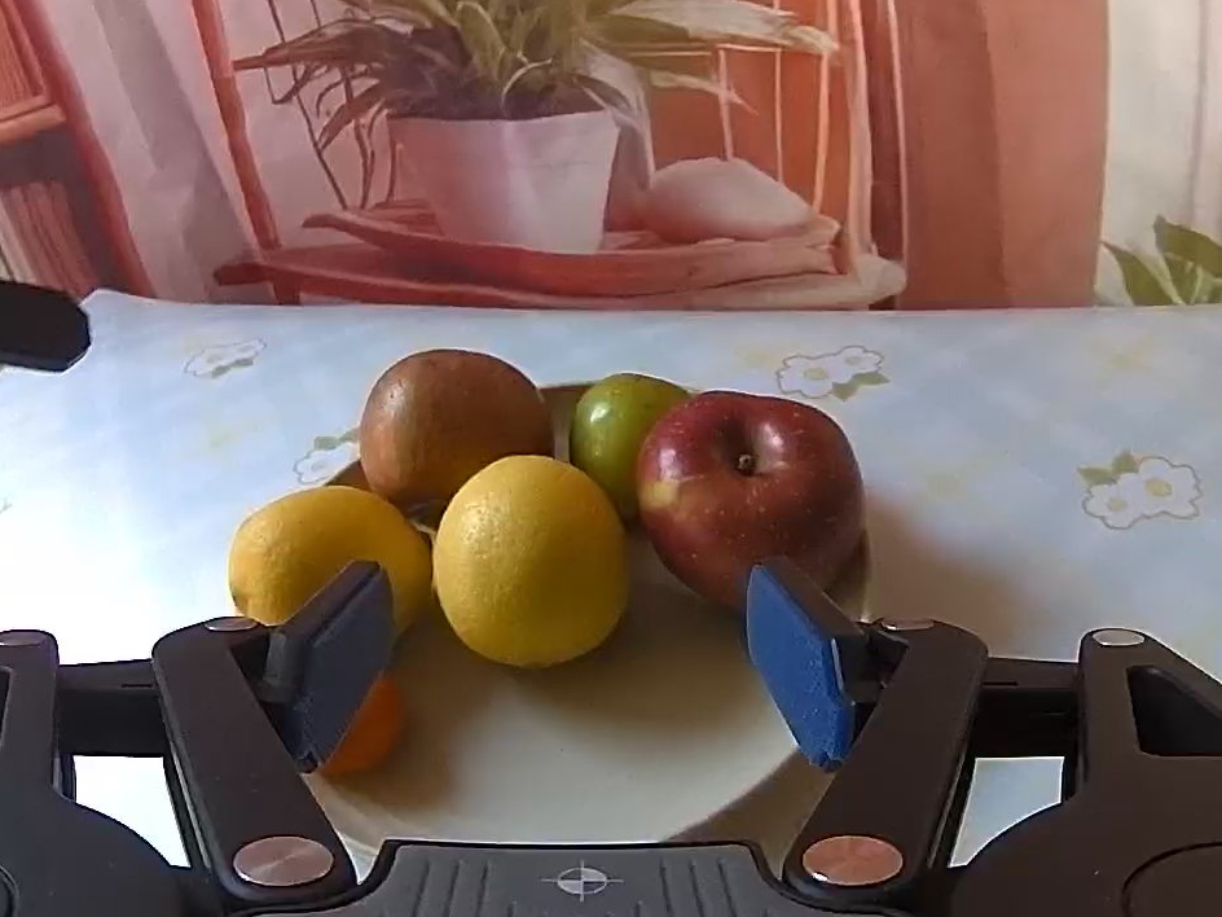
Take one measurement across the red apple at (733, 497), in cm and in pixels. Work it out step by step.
True span ≈ 6.3 cm
Edges: (641, 520), (857, 467)
Span in the image = sqrt((857 - 641)^2 + (520 - 467)^2) = 222 px
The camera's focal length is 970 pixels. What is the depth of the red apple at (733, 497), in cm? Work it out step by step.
Distance = focal length * true span / span in the image = 970 * 6.3 / 222 = 27.5 cm
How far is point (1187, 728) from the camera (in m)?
0.070
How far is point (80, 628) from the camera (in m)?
0.344
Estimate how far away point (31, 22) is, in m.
0.600
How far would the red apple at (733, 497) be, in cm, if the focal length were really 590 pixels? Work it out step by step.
Distance = focal length * true span / span in the image = 590 * 6.3 / 222 = 16.7 cm
